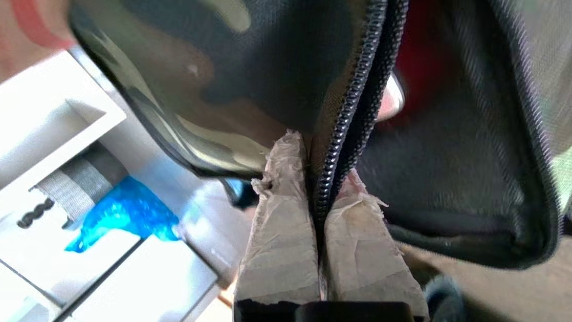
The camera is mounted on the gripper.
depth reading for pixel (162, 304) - 7.0 ft
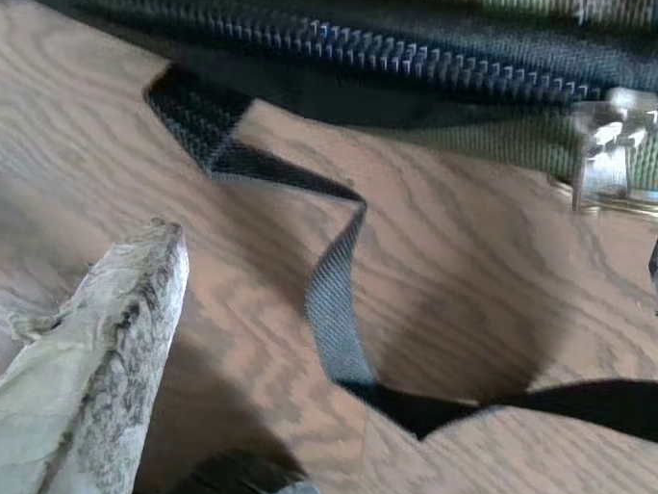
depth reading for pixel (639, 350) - 0.8 ft
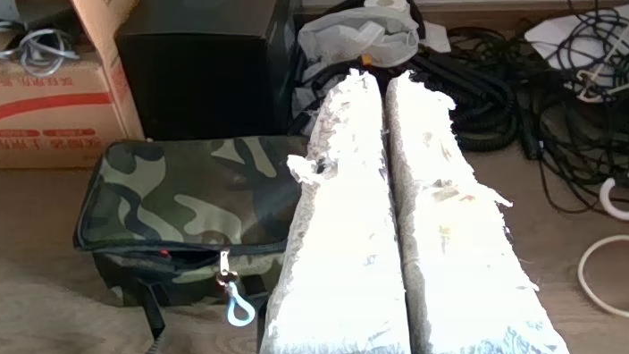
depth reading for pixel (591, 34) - 3.8 ft
